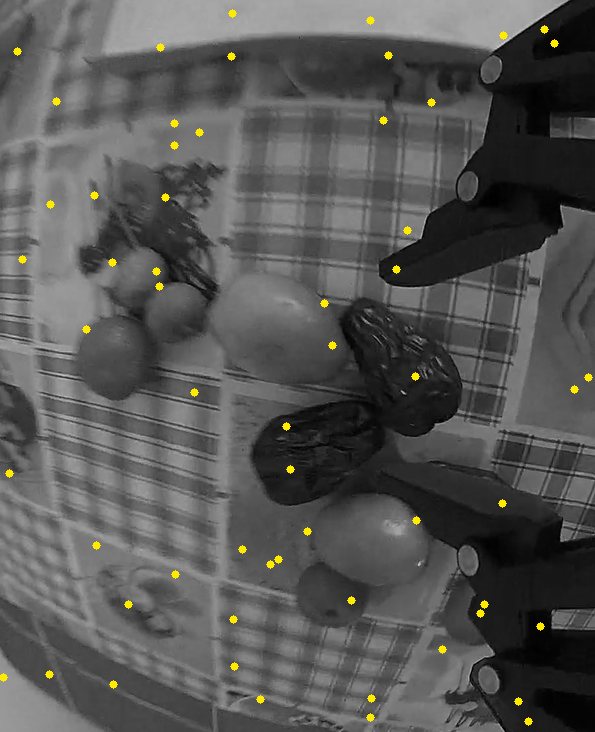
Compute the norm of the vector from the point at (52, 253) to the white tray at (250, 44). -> around 148 mm
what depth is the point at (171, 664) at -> around 258 mm
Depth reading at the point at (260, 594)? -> around 211 mm
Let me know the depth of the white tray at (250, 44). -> around 124 mm
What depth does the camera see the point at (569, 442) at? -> around 148 mm
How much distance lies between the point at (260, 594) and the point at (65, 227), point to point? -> around 230 mm
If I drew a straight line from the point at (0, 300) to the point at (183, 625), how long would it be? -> around 248 mm
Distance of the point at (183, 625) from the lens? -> around 239 mm
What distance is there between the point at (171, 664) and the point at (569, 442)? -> around 318 mm
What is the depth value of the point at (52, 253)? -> around 193 mm
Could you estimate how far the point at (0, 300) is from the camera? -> around 210 mm
